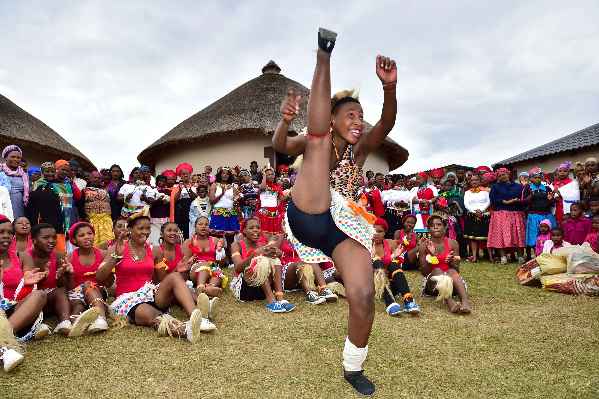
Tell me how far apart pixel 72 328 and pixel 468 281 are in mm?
5048

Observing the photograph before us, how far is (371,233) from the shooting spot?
2.56 meters

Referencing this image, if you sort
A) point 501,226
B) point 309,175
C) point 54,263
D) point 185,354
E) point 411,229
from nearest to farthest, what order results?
point 309,175, point 185,354, point 54,263, point 411,229, point 501,226

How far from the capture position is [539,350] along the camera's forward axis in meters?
3.01

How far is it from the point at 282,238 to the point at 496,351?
3006 mm

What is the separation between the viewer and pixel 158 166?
15570mm

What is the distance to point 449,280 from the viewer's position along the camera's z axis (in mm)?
4281

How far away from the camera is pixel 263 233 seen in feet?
20.8

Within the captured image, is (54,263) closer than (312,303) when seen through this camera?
Yes

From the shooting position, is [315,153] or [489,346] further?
[489,346]

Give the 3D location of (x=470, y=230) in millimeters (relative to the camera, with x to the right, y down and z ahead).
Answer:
(3510, 634, 7887)

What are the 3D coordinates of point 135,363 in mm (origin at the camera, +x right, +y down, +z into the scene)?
(-1189, 1188, 2791)

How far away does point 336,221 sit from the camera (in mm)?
2332

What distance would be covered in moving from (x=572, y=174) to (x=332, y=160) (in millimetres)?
13858

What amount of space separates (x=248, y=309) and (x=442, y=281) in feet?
7.22

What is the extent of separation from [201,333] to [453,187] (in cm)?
669

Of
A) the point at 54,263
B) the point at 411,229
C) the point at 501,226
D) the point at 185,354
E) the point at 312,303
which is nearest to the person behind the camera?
the point at 185,354

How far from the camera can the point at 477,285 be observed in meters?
5.38

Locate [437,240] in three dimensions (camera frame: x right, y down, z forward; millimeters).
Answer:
(1748, 515, 4887)

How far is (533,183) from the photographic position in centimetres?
728

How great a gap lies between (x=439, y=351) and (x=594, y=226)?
4.38m

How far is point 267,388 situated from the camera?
243cm

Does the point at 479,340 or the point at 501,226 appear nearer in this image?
the point at 479,340
